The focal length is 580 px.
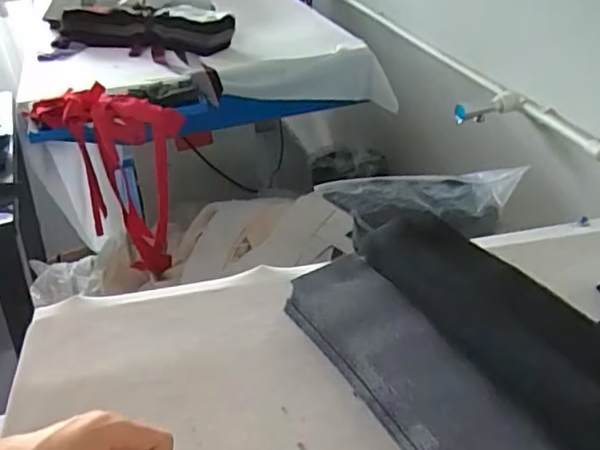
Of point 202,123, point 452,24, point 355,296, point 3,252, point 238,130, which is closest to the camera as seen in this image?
point 355,296

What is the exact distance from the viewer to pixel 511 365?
500mm

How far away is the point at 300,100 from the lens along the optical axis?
133.5cm

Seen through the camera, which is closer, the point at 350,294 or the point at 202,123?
the point at 350,294

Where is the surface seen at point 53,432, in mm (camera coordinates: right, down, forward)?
(-153, 129, 354)

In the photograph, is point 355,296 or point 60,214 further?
point 60,214

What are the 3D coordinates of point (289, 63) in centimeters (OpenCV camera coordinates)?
(-2.4, -36.7, 130.9)

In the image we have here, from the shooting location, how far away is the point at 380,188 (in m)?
1.030

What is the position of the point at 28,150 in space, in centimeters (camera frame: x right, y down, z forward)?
(-55.7, -15.2, 116.9)

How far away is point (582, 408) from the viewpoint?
441 mm

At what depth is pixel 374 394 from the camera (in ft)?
1.722

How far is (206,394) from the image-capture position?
559 millimetres

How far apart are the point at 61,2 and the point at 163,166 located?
68.6 centimetres

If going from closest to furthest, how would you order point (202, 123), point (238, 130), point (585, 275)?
point (585, 275)
point (202, 123)
point (238, 130)

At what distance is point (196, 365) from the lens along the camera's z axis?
1.936 ft

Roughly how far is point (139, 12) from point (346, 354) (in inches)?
45.19

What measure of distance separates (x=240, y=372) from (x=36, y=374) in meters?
0.208

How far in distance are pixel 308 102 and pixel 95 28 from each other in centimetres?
57.2

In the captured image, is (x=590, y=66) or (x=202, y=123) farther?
(x=590, y=66)

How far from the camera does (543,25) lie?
60.84 inches

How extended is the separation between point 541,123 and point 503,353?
2.243ft

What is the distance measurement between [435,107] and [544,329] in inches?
46.76

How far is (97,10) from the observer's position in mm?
1481
